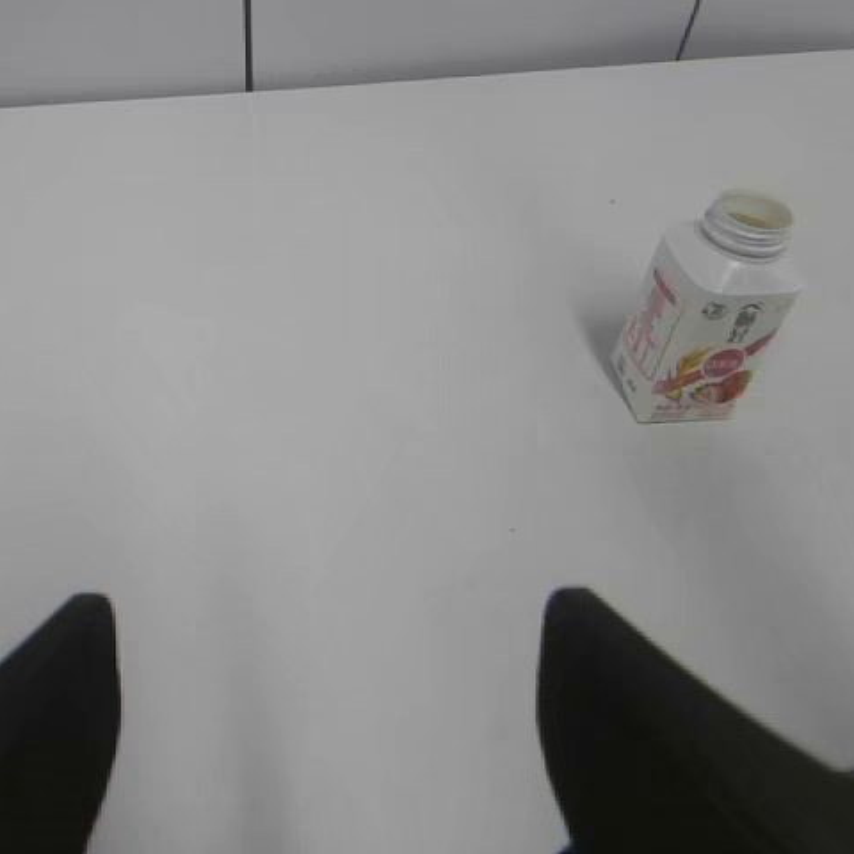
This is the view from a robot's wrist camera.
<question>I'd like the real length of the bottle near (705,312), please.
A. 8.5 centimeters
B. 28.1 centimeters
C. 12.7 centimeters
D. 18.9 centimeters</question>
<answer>C.</answer>
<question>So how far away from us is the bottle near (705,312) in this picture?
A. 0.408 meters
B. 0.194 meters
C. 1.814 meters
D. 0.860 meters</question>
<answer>A.</answer>
